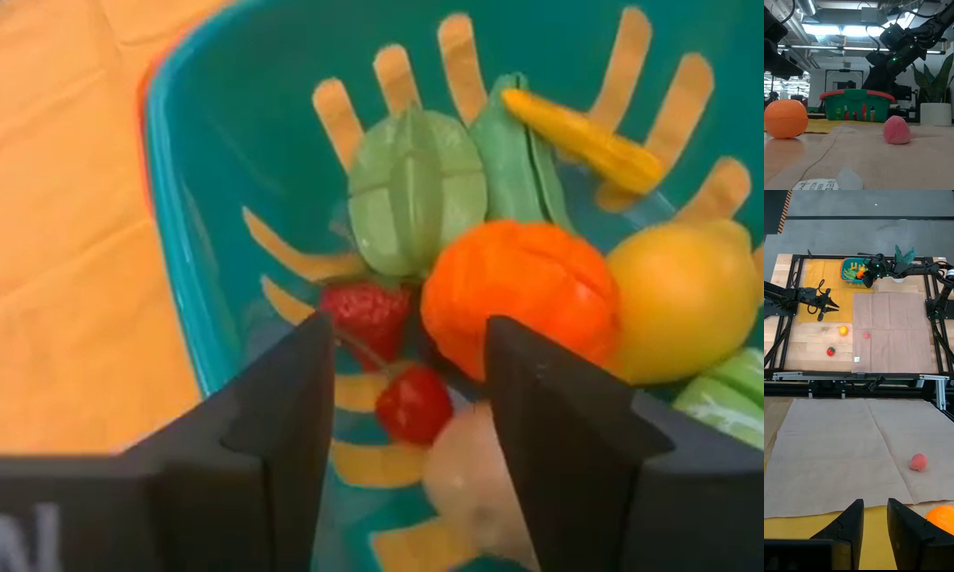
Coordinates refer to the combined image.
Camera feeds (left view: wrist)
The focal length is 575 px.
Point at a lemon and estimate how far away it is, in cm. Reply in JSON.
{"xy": [682, 298], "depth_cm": 15.3}
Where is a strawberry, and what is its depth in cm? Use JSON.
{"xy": [366, 312], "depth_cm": 19.4}
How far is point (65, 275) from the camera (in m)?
0.26
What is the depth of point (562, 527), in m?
0.08
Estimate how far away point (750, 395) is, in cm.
14.4
